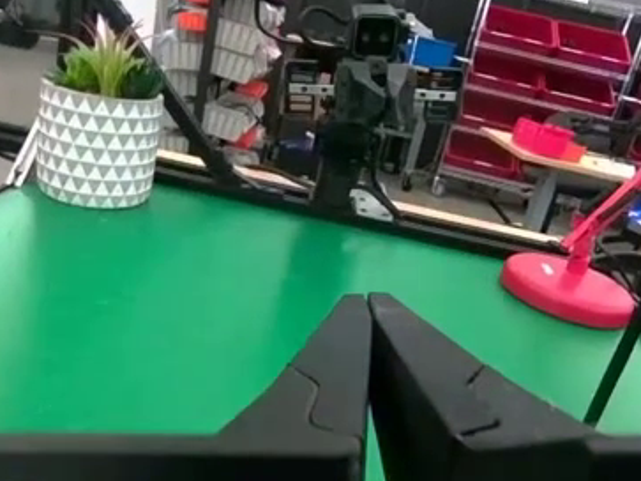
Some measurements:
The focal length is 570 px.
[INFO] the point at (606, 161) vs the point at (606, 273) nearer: the point at (606, 273)
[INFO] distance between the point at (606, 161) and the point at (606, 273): 221.8 centimetres
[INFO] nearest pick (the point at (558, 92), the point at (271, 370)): the point at (271, 370)
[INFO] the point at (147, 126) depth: 61.1 centimetres
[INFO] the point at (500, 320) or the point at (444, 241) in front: the point at (500, 320)
